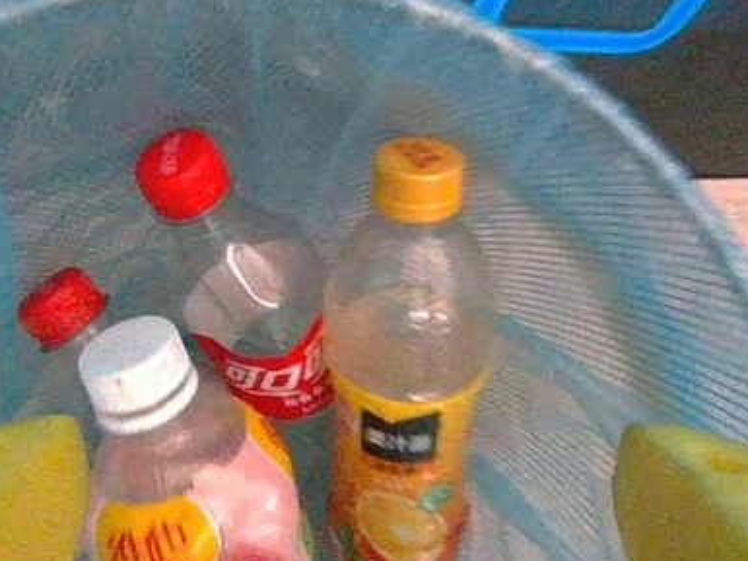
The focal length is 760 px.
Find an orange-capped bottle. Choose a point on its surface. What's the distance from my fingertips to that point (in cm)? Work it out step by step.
Where the fingertips would meet: at (348, 460), depth ≈ 9.3 cm
Orange-capped bottle: at (410, 360), depth ≈ 26.4 cm
Forward = object depth - fingertip depth = 26.4 - 9.3 = 17.1 cm
Right of the fingertips ≈ 2.4 cm
Down from the fingertips ≈ 2.7 cm
Straight-line distance = sqrt(forward^2 + right^2 + down^2) = sqrt(17.1^2 + 2.4^2 + 2.7^2) = 17.5 cm
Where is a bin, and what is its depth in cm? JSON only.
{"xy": [591, 204], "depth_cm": 23.0}
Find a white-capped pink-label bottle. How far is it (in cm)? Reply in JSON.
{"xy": [173, 495], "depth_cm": 21.2}
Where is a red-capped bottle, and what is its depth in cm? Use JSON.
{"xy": [226, 282], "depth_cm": 29.1}
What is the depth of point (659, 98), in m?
0.490
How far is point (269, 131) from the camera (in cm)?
26.7
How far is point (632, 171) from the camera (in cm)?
22.0
